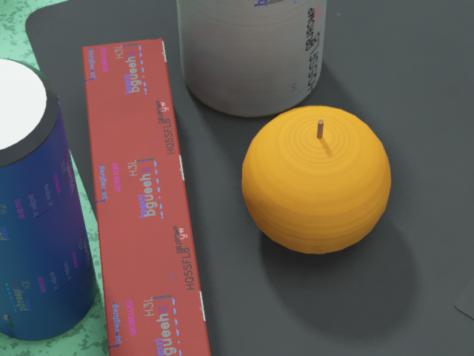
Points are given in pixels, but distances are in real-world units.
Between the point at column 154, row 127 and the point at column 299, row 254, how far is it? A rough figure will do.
about 9 centimeters
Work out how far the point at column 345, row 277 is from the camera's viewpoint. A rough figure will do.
about 50 centimeters
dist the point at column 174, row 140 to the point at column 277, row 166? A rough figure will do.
about 5 centimeters
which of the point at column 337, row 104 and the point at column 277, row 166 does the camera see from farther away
the point at column 337, row 104
